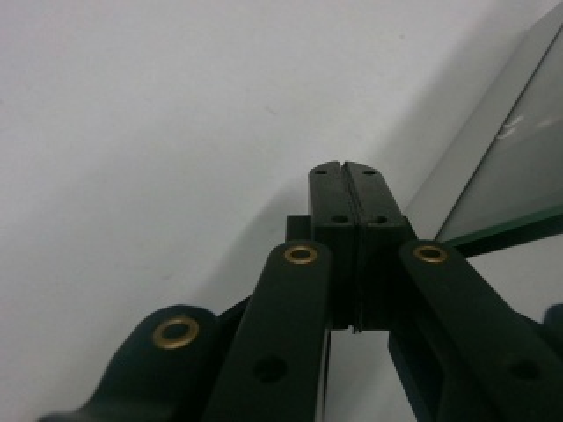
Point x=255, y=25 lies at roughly 15.4 cm from the camera.
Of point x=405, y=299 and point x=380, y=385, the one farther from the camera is point x=380, y=385.
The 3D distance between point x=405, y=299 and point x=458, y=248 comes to 1.8 cm.
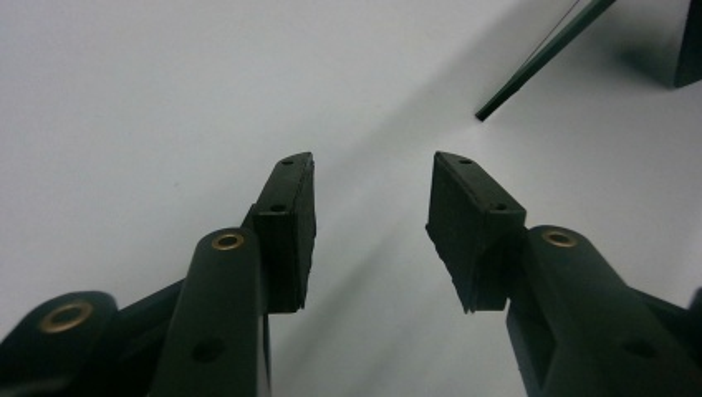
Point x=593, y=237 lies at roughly 15.9 cm from the camera.
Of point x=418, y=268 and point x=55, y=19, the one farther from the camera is point x=55, y=19.
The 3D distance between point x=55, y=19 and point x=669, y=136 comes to 34.2 cm.
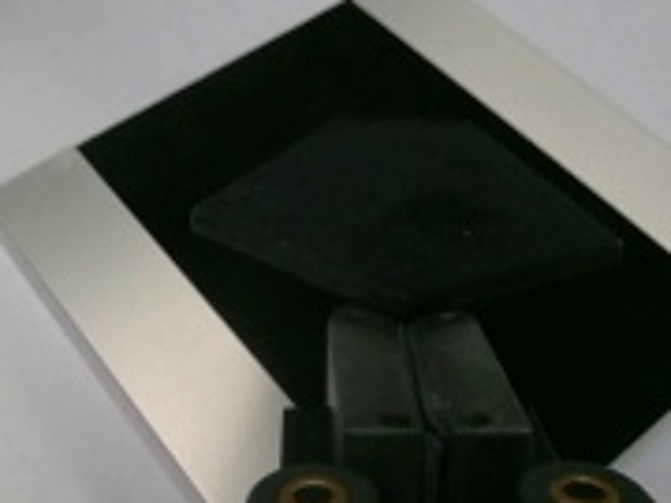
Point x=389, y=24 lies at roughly 26.0 cm from the camera.
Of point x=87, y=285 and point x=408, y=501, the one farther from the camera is point x=87, y=285.
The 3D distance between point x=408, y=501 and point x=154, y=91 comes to 19.0 cm.
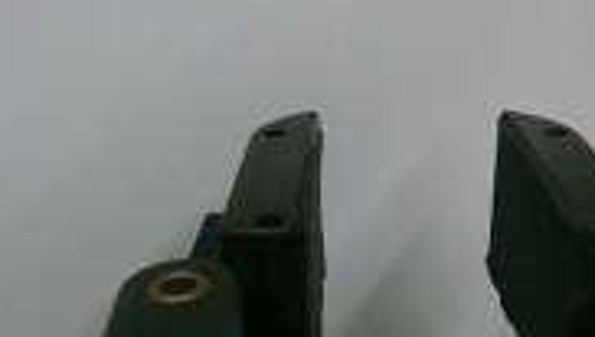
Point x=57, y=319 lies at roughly 12.4 cm from the camera.
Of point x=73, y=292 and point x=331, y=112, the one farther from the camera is point x=331, y=112.
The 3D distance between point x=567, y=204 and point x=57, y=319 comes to 8.7 cm.
